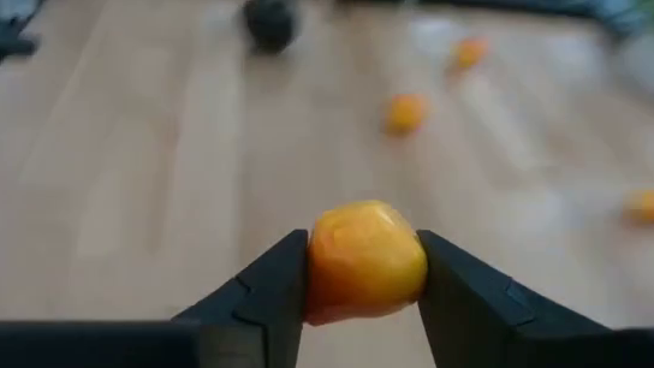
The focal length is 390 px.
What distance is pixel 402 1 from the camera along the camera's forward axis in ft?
1.698

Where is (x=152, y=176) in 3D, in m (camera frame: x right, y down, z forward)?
(-0.122, -0.006, 0.273)

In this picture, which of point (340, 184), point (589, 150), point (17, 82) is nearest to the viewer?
point (340, 184)

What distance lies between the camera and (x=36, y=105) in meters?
0.304

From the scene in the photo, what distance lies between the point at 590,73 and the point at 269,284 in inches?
21.70

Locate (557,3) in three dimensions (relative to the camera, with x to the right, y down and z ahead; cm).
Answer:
(34.9, -27.4, 57.8)

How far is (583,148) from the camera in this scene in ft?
1.215

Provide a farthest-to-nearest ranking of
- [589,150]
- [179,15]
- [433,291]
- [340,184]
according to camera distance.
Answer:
[179,15] > [589,150] > [340,184] > [433,291]

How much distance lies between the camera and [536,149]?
0.358 meters

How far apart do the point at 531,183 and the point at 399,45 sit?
22.4 cm

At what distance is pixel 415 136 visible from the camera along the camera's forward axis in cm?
34.5

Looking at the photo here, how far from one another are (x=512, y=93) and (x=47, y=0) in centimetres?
50.5

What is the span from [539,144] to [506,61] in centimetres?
15.2

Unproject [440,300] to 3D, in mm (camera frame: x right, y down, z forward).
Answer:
(25, 25, 84)

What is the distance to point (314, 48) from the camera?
16.50 inches

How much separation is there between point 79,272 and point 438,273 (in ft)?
0.707

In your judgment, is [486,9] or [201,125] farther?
[486,9]

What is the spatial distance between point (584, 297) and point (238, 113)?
29.1cm

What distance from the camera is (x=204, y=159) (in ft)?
0.957

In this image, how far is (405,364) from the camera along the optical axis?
0.213 metres

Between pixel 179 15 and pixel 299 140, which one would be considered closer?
pixel 299 140

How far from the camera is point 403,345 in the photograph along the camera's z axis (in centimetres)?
22.0
